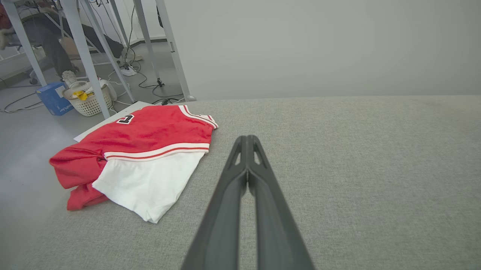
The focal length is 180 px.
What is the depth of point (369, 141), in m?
0.28
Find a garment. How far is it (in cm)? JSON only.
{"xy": [124, 158], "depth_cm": 25.8}
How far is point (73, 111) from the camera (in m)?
1.15
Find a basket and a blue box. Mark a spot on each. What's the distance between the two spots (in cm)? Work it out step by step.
Basket: at (87, 107), depth ≈ 102.6 cm
Blue box: at (59, 106), depth ≈ 109.4 cm
Offset across the image ≈ 25.3 cm
Depth offset = 109.4 - 102.6 = 6.8 cm
Straight-line distance = √(offset across the image² + depth offset²) = √(25.3² + 6.8²) = 26.2 cm
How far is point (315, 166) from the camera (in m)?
0.25
